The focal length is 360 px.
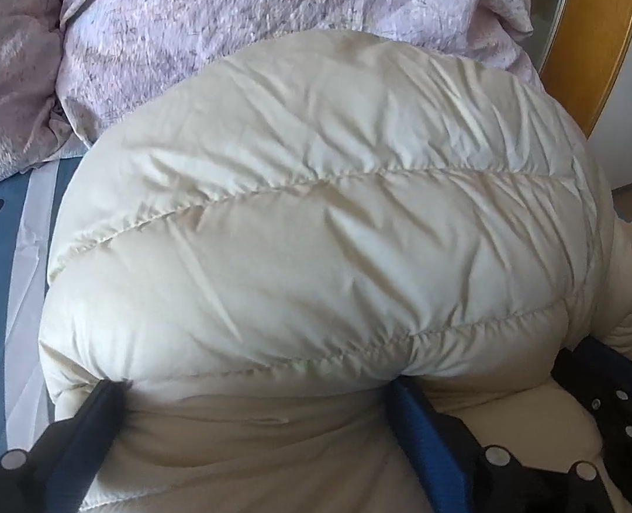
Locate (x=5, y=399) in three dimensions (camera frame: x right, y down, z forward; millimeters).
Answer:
(-156, 71, 120)

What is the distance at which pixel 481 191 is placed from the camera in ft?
0.321

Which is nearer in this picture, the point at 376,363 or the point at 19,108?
the point at 376,363

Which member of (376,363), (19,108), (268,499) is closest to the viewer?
(268,499)

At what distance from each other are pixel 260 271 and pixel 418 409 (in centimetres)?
5.8

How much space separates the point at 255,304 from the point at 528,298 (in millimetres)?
86

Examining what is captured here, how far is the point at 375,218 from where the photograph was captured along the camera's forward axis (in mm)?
90

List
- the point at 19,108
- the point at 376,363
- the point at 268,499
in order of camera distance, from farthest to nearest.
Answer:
the point at 19,108 > the point at 376,363 > the point at 268,499

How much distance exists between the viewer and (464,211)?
94 mm

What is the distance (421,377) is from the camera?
105 mm

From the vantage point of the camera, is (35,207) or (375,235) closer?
(375,235)

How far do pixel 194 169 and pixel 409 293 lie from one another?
0.215 ft

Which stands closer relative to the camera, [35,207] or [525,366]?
[525,366]

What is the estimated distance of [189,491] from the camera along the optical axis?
73mm

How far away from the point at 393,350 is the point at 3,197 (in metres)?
0.307

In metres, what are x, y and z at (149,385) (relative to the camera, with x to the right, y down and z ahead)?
(-0.045, 0.036, 0.087)

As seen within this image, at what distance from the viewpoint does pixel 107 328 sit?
0.278 ft

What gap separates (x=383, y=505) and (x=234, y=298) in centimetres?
6.9

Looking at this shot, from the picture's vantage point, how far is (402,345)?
0.097 metres

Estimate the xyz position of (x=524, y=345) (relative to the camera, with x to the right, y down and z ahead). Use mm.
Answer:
(72, 28, 105)

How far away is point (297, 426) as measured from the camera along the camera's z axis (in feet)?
0.303

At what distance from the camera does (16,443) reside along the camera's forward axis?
4.27 inches

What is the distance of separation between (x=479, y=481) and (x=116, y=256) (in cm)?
11.2
